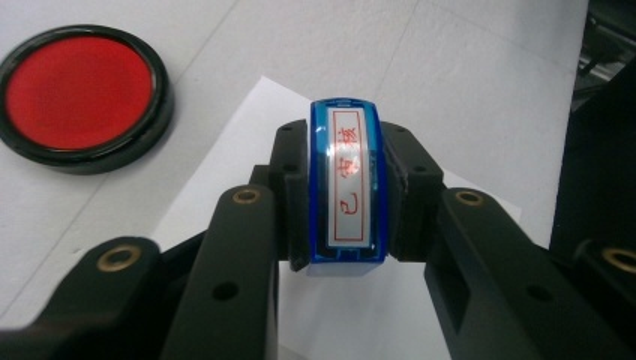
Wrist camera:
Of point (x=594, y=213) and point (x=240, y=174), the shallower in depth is point (x=240, y=174).
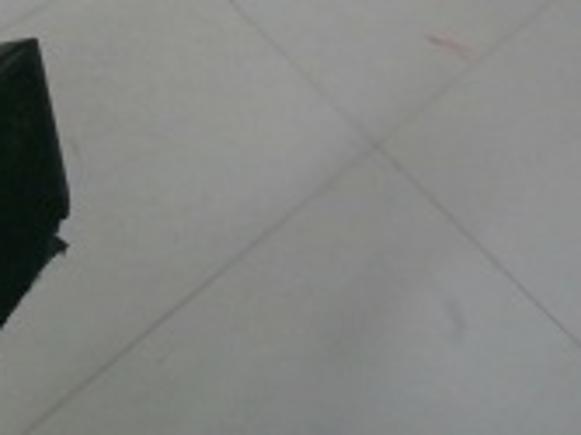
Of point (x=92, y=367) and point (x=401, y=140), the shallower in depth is point (x=92, y=367).
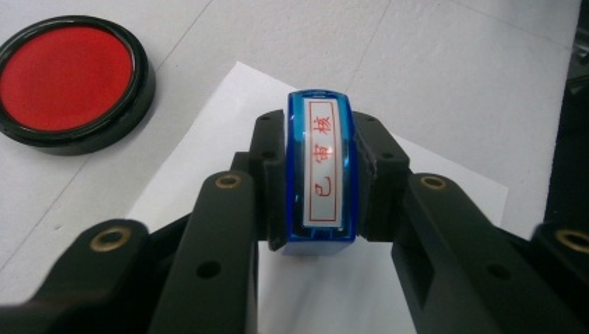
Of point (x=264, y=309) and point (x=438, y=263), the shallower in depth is point (x=438, y=263).
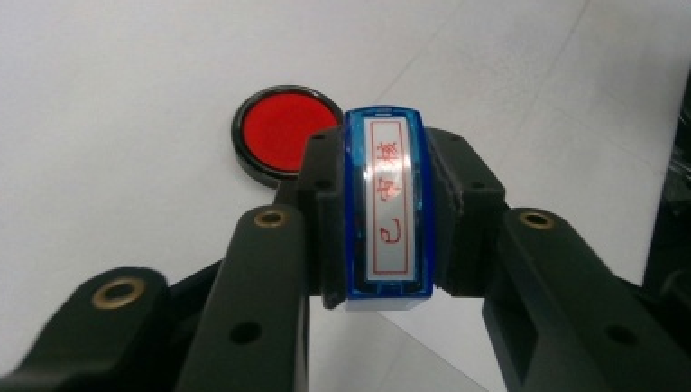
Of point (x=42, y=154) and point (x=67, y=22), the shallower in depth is point (x=42, y=154).
